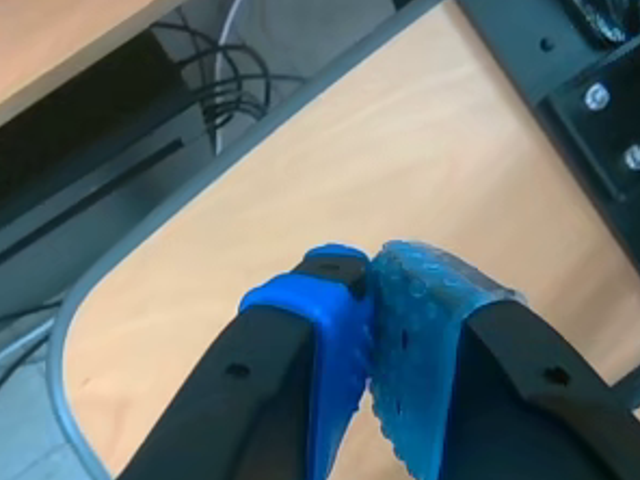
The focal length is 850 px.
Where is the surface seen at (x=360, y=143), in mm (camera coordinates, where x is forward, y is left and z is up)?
(366, -17, 41)

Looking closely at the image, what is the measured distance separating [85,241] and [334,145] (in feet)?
1.34

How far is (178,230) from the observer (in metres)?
0.36

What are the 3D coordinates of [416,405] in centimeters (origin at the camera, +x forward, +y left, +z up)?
(11.9, -1.3, -2.3)

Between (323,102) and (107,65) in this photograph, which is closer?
(323,102)

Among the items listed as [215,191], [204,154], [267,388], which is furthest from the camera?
[204,154]

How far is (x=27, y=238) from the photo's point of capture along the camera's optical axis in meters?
0.60

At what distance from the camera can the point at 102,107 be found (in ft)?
1.73

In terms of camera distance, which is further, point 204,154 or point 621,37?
point 204,154

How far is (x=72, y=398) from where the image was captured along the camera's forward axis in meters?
0.35

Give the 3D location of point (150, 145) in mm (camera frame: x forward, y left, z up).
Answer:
(579, 116, 64)

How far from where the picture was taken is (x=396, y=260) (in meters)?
0.13

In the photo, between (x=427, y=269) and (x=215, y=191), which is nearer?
(x=427, y=269)

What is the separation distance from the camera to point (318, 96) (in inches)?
14.47

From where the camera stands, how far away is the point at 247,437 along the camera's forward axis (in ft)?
0.27

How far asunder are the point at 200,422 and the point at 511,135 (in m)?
0.31

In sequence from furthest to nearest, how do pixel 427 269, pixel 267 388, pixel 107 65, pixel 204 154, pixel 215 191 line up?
1. pixel 204 154
2. pixel 107 65
3. pixel 215 191
4. pixel 427 269
5. pixel 267 388

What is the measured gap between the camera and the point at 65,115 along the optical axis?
1.701ft

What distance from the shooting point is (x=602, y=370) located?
372 millimetres

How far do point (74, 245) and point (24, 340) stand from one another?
1.361 feet

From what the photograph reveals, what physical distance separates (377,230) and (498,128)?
2.73 inches

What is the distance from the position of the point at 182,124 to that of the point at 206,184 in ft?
0.76

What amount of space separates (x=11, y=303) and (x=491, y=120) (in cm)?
52.7
